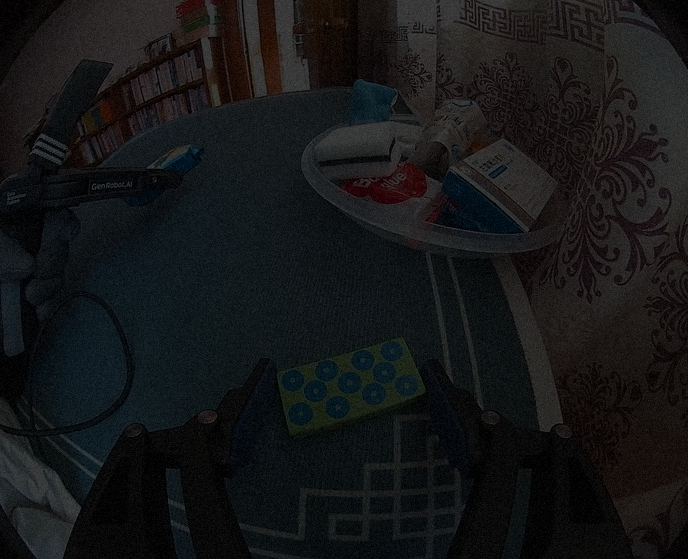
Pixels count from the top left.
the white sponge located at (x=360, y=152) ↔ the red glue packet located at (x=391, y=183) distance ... 3.0 centimetres.
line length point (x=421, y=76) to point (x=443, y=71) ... 20.1 centimetres.
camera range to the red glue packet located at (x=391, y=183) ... 17.8 centimetres.
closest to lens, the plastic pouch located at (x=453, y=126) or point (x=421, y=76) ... The plastic pouch located at (x=453, y=126).
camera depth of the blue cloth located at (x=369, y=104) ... 21.5 centimetres.
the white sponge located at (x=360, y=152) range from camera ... 16.9 centimetres.
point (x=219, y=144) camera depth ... 34.2 centimetres.
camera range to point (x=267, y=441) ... 10.3 centimetres.
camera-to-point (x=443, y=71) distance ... 25.0 centimetres.
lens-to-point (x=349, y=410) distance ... 10.2 centimetres.
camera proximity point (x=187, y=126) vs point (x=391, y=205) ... Point (x=391, y=205).
